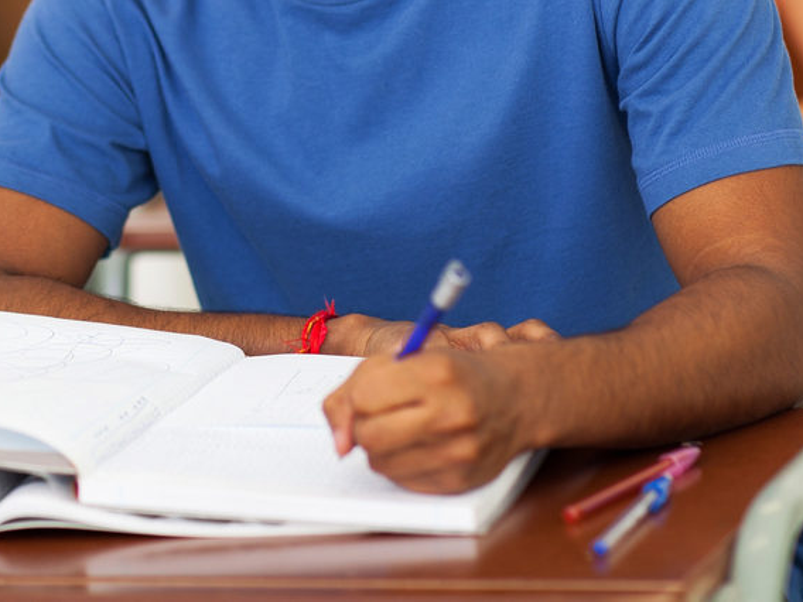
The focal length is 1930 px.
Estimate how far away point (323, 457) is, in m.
1.09
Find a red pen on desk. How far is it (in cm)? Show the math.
Pixel: (634, 482)
Edge pixels: (563, 517), (699, 450)
Apparent span = √((699 - 563)² + (517 - 450)²) = 152 px
Real span ≈ 8.5 cm
Distance from the camera = focal length × real span / apparent span = 1930 × 8.5 / 152 = 107.9 cm
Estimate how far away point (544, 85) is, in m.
1.60
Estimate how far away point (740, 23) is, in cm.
144.2
